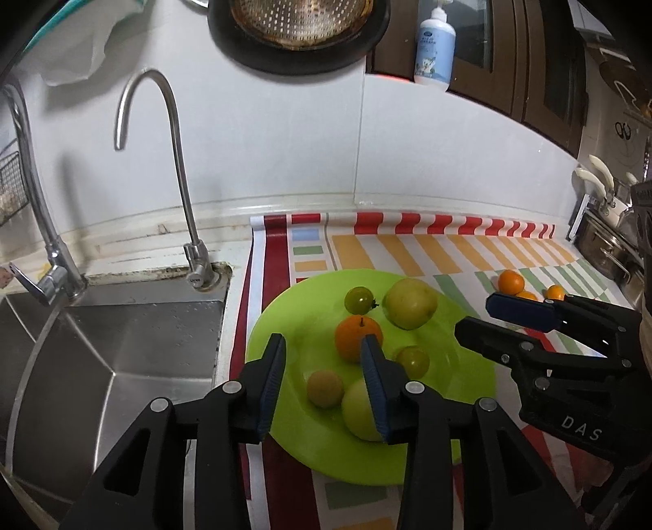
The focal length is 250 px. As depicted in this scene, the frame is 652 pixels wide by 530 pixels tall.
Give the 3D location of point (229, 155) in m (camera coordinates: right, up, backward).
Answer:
(-0.129, 0.167, -0.300)

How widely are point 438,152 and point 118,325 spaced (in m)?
0.53

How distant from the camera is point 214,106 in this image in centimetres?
25.0

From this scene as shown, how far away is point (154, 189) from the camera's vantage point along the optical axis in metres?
0.30

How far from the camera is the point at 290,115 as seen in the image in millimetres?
280

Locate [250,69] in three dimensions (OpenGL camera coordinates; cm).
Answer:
(-9.3, 26.4, -22.6)

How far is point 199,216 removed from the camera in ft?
1.11

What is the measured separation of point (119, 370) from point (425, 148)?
0.51 meters

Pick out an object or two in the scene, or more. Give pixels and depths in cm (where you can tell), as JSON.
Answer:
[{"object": "lime-green plate", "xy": [293, 326], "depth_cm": 22.4}, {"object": "big yellow-green fruit", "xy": [410, 303], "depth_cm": 21.3}, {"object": "colander", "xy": [297, 20]}, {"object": "steel sink", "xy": [122, 347], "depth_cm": 22.0}, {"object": "bottle", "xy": [434, 49]}]

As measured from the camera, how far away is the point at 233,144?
29.0 centimetres

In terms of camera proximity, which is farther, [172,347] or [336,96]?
[336,96]

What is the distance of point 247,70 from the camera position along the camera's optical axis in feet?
0.75

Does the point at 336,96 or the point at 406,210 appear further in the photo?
the point at 406,210

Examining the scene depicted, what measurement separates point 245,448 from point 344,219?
0.32 m

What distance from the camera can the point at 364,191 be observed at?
368 mm

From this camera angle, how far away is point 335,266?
322 mm

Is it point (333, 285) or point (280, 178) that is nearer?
point (333, 285)

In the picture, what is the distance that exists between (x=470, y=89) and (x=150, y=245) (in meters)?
0.64
